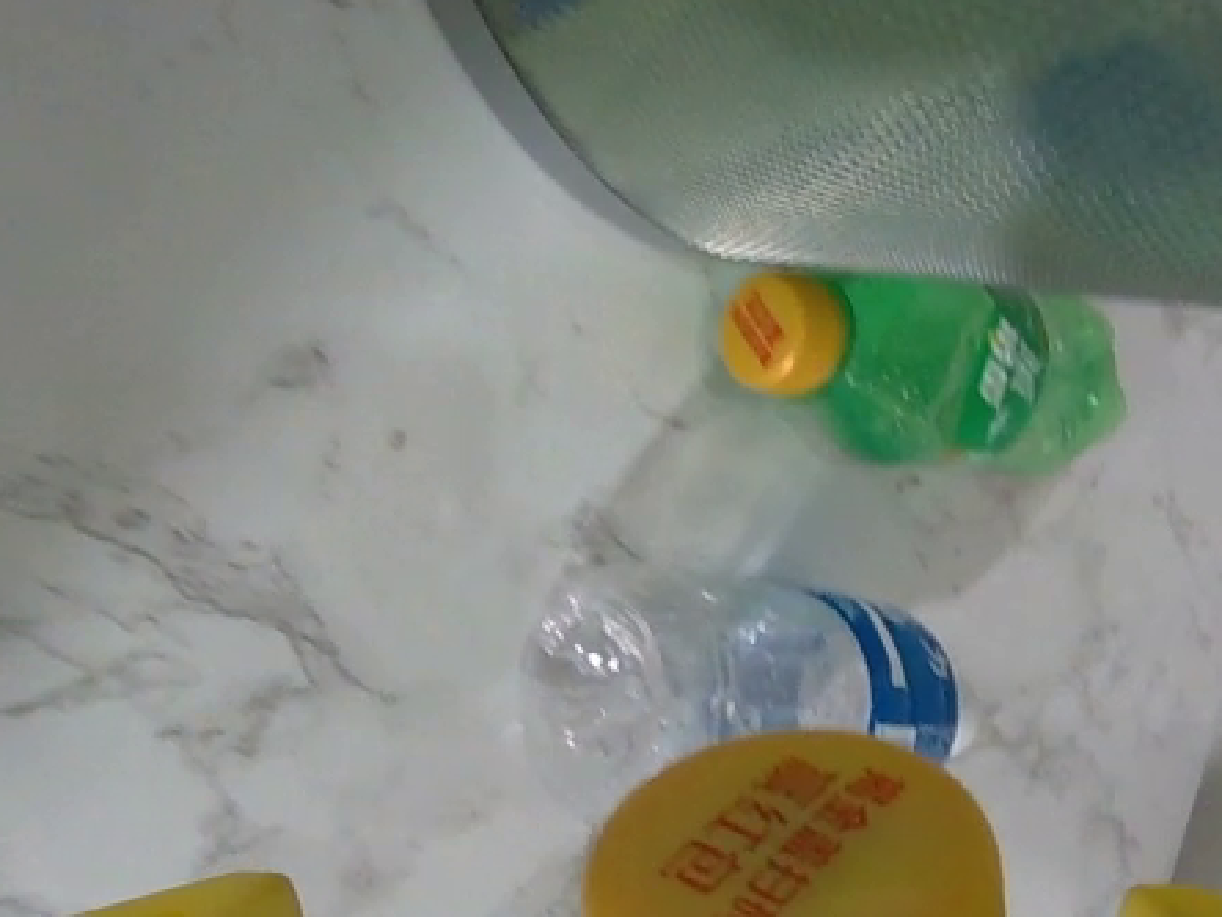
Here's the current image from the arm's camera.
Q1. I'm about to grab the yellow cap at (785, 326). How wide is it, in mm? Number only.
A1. 31

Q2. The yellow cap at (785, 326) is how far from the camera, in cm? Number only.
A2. 26.2

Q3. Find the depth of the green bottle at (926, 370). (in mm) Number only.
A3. 289

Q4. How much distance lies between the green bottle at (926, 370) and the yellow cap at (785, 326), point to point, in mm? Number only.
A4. 48

